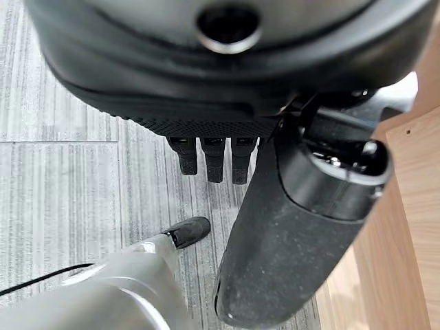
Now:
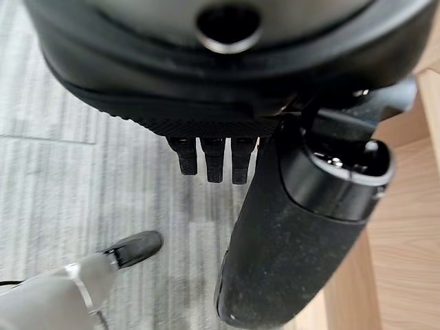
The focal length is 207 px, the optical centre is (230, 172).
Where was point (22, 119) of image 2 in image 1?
[51, 125]
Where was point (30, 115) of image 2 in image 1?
[57, 121]
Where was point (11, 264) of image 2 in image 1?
[57, 256]
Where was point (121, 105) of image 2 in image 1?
on the gripper
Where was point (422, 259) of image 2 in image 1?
out of view
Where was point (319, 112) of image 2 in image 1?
on the gripper
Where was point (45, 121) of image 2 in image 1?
[72, 124]
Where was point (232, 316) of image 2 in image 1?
on the gripper
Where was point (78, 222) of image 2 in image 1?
[111, 215]
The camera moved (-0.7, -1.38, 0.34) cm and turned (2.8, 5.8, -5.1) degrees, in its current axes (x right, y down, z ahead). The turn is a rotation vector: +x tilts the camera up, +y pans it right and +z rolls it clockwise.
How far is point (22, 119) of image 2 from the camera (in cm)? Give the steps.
Match in image 1: (51, 125)
Lens distortion: small
With the camera's turn undone = (51, 125) rotated by (-2.8, -5.8, 5.1) degrees = (19, 113)
Parallax in y = 113 - 119 = -6 px, too small to triangulate
Depth: about 48.5 cm
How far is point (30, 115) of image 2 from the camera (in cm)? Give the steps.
Match in image 1: (57, 121)
Lens distortion: small
With the camera's turn undone = (57, 121) rotated by (-2.8, -5.8, 5.1) degrees = (26, 110)
Parallax in y = 110 - 115 = -5 px, too small to triangulate
Depth: about 49.2 cm
